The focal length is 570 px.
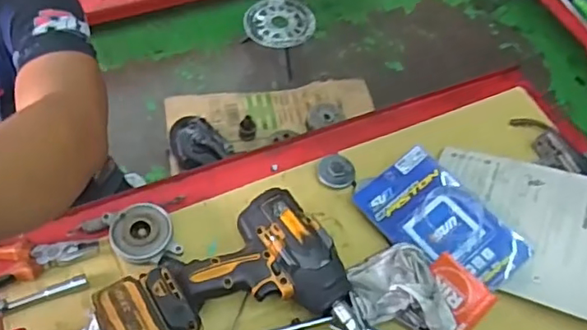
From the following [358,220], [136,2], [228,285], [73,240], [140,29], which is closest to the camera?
[228,285]

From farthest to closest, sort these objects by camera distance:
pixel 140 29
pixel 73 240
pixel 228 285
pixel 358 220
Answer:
pixel 140 29, pixel 358 220, pixel 73 240, pixel 228 285

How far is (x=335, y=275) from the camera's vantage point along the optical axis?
644 mm

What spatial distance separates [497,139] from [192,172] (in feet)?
1.57

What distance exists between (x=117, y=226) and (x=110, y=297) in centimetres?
13.9

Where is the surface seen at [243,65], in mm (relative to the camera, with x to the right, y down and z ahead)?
(-165, -329, 1873)

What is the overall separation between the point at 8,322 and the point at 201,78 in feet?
4.18

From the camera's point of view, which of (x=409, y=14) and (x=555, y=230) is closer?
(x=555, y=230)

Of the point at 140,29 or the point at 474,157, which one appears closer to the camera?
the point at 474,157

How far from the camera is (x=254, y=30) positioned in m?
1.77

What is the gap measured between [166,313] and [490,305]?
0.37 m

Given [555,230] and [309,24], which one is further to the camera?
[309,24]

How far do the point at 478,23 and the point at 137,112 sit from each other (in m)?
1.25

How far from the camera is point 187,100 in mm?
1709

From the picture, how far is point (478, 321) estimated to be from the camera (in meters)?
0.67

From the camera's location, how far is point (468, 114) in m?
0.92

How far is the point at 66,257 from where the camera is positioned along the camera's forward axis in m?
0.69

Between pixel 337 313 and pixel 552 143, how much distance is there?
17.06 inches

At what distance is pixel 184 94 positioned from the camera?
1.73 m

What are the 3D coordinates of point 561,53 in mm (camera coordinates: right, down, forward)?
(910, -377, 1977)

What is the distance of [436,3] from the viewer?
213.0cm

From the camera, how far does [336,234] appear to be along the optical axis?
2.523 feet

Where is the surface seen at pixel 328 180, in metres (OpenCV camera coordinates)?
(0.048, 0.022, 0.799)
